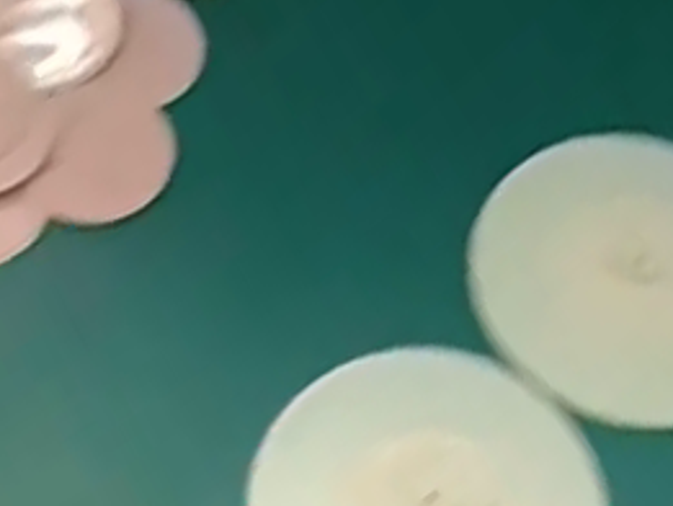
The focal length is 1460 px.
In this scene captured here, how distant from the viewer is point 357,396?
1.207ft

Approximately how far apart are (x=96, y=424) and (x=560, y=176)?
0.467 feet

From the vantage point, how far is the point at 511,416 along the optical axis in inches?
14.35

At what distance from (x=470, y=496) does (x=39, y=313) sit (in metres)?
0.122

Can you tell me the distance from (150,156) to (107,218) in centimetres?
2.2

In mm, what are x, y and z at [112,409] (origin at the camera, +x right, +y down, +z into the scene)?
(-59, 41, 382)

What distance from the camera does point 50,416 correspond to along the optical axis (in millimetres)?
378

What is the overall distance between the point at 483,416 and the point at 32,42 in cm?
16.6

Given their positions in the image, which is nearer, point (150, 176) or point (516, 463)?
point (516, 463)

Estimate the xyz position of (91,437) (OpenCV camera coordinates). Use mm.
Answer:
(-64, 48, 378)

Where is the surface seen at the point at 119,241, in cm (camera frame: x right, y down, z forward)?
(-5.9, -0.3, 39.4)

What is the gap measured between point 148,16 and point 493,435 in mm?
160

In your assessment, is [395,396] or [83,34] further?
[83,34]

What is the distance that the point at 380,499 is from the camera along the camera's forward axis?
1.172 ft

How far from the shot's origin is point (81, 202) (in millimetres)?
394

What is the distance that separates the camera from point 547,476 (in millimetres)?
362

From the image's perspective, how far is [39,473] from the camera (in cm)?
37.3

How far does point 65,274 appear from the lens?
0.388m

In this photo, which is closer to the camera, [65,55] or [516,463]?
[516,463]

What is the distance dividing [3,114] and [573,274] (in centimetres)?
16.0

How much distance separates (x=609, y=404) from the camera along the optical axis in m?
0.380
